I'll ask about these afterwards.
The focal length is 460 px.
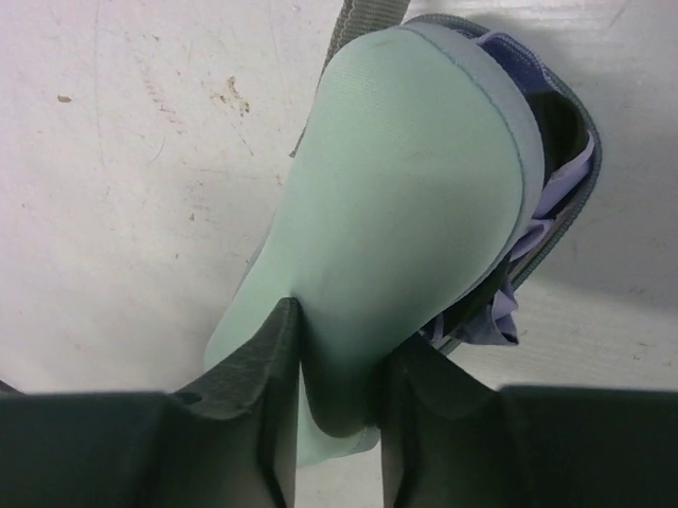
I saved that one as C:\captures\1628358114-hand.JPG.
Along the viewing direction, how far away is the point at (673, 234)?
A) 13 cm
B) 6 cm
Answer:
A
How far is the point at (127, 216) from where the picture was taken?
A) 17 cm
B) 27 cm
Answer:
B
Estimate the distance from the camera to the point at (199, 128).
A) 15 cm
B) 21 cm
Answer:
B
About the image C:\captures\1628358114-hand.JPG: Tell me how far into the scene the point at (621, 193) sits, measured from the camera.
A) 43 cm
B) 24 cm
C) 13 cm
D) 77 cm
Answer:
C
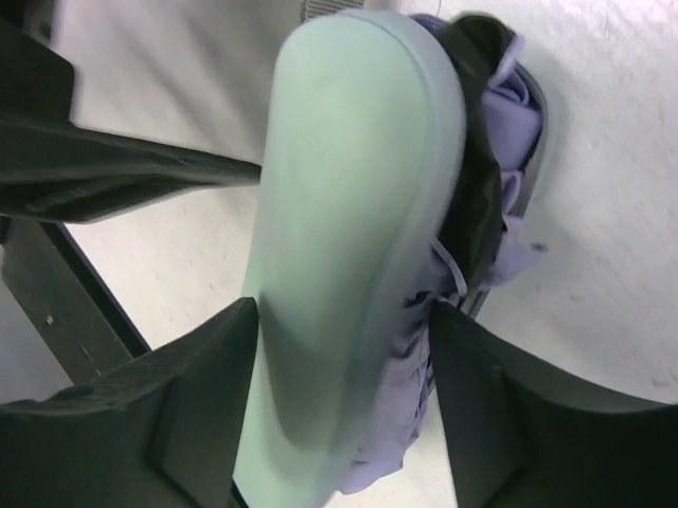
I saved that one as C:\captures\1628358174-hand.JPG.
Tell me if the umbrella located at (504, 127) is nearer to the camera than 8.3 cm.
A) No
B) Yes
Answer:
A
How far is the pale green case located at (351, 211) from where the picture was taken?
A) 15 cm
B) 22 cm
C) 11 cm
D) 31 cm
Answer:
C
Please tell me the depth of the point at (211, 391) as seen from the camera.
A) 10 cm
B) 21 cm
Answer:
A
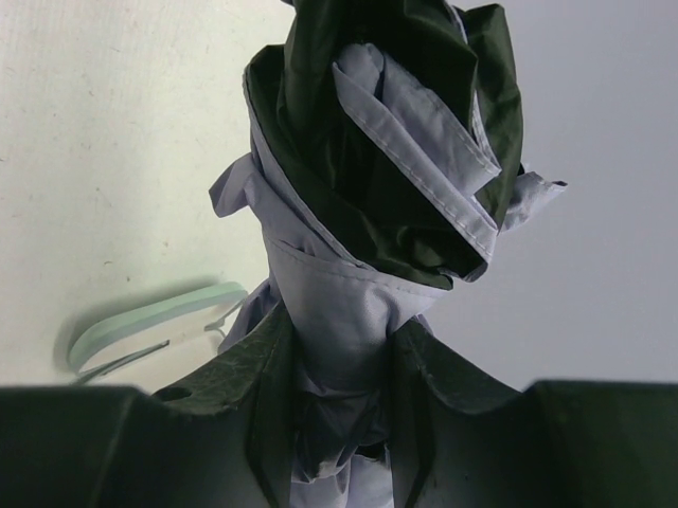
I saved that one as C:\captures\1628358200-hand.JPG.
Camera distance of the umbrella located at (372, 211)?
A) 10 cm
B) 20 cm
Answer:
A
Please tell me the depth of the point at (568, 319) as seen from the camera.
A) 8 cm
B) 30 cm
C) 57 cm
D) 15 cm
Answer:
C
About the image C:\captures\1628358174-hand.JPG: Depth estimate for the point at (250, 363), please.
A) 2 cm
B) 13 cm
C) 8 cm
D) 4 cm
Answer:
B
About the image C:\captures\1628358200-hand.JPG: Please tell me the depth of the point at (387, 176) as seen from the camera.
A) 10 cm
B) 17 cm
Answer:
A
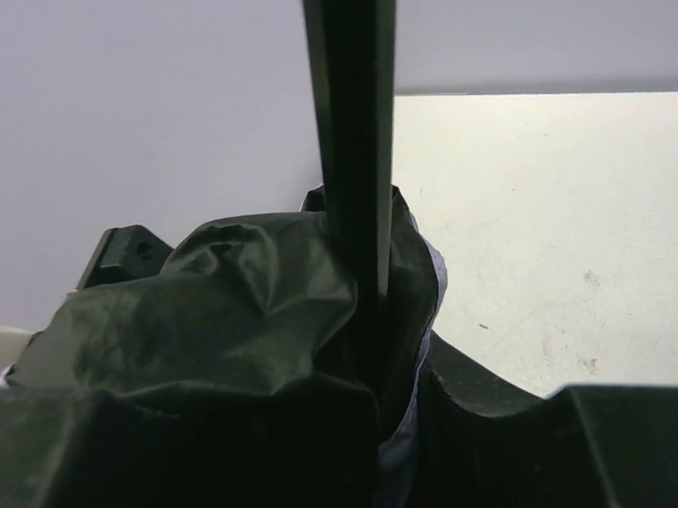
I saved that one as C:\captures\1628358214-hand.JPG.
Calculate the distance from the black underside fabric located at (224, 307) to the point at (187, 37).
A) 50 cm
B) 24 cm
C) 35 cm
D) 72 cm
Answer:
D
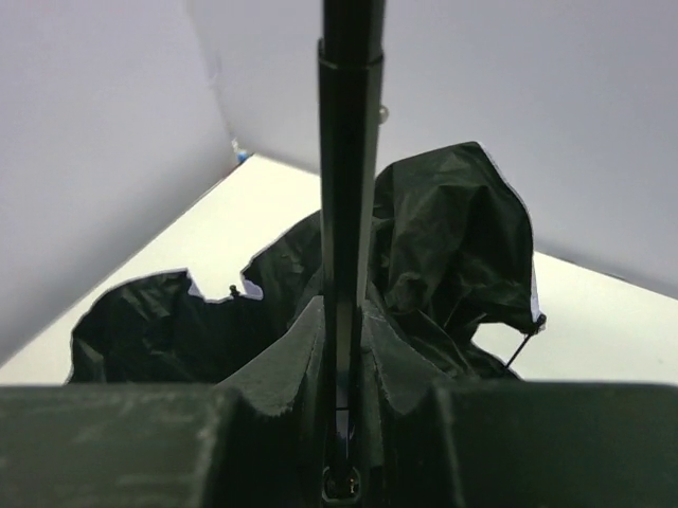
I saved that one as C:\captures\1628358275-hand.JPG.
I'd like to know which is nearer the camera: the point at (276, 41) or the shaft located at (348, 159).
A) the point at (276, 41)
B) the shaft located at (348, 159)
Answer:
B
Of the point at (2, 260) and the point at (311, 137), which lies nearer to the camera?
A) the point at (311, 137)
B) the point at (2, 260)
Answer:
B
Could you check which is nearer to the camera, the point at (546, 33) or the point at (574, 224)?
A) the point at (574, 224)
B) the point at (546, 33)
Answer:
B
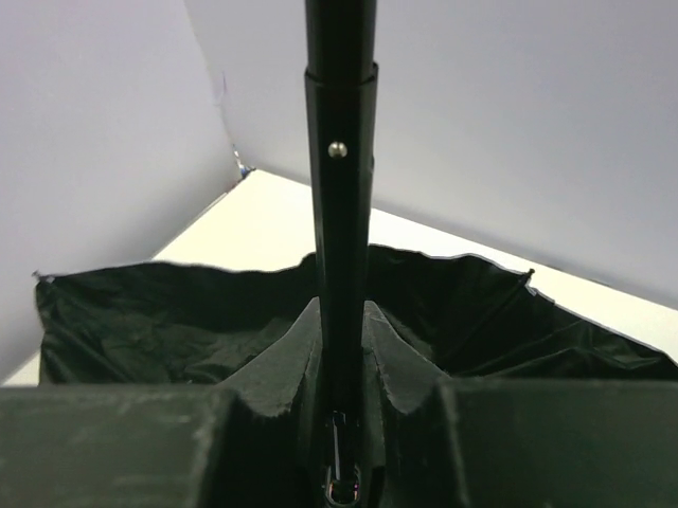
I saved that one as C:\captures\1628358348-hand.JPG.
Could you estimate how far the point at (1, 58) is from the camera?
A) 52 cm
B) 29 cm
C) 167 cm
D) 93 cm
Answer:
A
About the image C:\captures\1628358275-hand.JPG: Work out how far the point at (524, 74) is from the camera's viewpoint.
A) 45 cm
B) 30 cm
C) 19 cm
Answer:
A
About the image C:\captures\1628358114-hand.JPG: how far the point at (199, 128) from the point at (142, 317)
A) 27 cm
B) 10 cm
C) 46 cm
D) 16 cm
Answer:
D
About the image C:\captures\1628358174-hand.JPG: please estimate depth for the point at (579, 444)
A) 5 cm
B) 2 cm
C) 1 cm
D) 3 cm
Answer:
A
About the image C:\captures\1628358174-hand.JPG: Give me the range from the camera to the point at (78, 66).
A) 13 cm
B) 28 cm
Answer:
B
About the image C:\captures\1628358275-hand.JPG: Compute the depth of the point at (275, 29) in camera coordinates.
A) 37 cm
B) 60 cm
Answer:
B
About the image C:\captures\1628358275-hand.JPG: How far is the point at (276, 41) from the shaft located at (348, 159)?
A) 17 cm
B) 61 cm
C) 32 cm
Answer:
B
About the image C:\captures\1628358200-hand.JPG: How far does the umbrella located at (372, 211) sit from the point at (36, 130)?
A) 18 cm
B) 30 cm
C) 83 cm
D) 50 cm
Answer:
B
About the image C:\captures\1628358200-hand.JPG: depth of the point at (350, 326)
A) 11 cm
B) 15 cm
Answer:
A
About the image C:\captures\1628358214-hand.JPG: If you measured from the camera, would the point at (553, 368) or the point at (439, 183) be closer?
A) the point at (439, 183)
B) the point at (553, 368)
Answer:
B
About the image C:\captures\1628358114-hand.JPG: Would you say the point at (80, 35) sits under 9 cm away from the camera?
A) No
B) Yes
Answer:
A
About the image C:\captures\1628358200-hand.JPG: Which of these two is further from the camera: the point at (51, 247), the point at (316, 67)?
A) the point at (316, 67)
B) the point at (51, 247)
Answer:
B
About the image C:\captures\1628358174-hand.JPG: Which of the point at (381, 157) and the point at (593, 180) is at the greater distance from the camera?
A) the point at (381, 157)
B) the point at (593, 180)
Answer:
B
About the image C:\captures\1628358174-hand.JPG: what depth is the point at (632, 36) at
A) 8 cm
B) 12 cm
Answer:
B
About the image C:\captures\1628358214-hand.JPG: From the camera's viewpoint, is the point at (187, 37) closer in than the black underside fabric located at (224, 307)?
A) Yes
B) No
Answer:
B
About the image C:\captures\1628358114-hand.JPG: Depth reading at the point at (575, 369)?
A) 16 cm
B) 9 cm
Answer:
A
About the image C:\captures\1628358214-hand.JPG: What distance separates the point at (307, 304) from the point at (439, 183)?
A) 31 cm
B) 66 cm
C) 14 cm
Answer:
B
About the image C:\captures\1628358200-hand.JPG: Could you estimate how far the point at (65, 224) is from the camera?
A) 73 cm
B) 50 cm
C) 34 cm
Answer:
C
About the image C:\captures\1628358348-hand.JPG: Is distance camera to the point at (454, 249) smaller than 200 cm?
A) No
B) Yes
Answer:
B
